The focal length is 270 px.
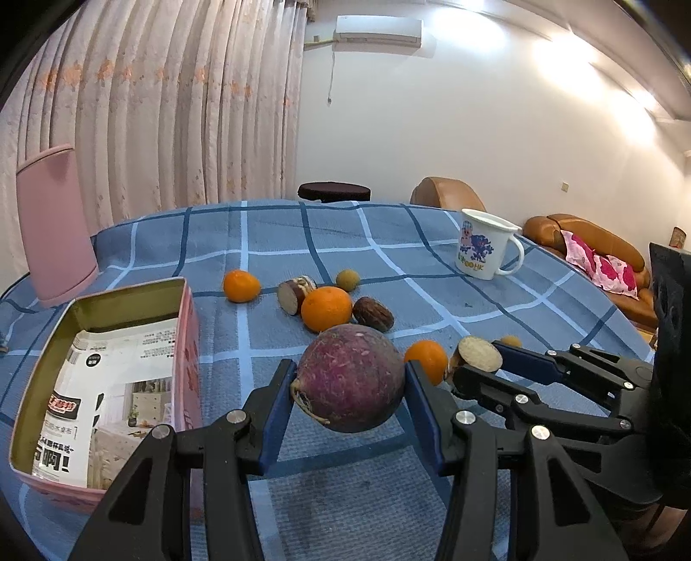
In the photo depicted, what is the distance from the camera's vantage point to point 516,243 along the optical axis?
0.345m

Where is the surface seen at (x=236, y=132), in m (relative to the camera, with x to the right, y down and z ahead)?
(-0.744, -1.100, 1.408)

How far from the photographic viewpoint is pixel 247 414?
0.251ft

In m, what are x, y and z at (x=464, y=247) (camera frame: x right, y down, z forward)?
(0.186, -0.081, 0.391)

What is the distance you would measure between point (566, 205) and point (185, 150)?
11.027 ft

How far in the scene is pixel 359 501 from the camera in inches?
4.59

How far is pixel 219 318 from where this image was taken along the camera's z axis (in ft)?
0.805

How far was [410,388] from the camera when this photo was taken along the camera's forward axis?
0.102 metres

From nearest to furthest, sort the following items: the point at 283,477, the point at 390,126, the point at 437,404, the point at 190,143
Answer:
the point at 437,404, the point at 283,477, the point at 190,143, the point at 390,126

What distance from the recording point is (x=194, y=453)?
0.061m

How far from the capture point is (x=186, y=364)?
0.497 ft

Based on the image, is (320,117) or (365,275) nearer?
(365,275)

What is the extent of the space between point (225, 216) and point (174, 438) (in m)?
0.416

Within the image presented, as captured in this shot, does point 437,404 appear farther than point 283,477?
No

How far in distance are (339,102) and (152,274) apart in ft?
8.404

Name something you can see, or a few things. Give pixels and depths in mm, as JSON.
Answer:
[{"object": "open tin", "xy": [130, 297], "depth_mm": 201}, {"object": "tabletop", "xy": [346, 241], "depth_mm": 435}]

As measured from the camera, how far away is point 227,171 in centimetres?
148.8

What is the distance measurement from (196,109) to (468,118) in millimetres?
2261
